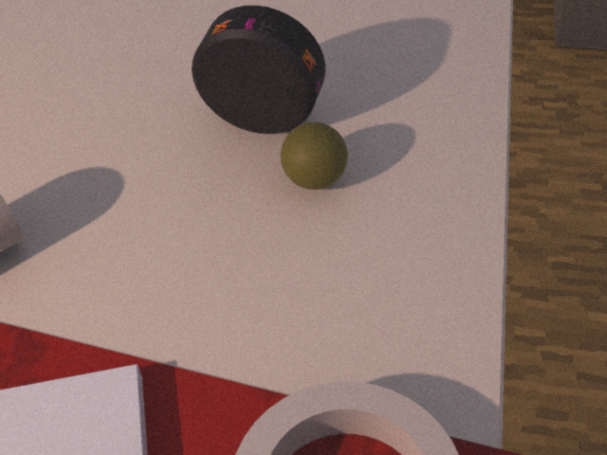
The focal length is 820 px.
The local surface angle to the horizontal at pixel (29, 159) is 0°.
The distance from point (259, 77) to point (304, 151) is 6.4 cm.
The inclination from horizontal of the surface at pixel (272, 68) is 90°.
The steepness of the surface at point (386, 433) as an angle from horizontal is 90°.
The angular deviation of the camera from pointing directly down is 42°.
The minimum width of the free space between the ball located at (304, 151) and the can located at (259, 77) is 1.5 cm.
